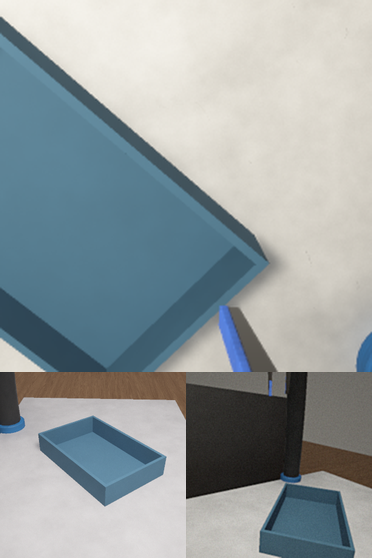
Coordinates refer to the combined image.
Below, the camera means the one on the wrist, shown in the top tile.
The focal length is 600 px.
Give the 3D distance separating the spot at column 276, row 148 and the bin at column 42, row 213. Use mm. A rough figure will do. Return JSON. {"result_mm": 184}
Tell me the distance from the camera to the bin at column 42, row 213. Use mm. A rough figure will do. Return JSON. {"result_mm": 453}
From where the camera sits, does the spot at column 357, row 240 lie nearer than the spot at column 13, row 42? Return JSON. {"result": false}
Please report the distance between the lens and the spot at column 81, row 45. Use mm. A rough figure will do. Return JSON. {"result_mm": 418}
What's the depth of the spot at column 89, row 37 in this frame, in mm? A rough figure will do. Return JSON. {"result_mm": 417}
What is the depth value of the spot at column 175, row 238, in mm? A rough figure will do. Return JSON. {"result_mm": 470}
